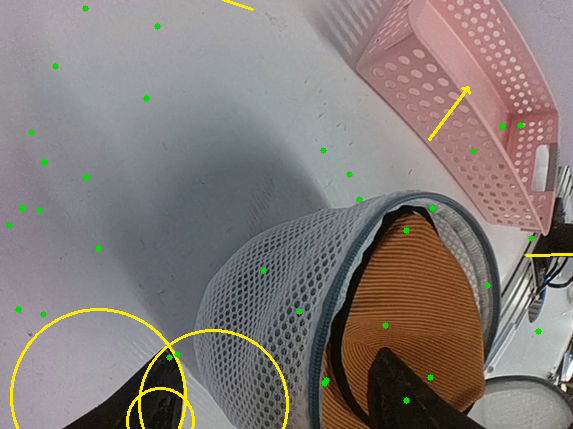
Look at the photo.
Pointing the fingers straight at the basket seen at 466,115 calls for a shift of 6 inches to the right and 3 inches up.
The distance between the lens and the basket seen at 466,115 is 8 inches.
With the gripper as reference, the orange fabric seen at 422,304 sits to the right.
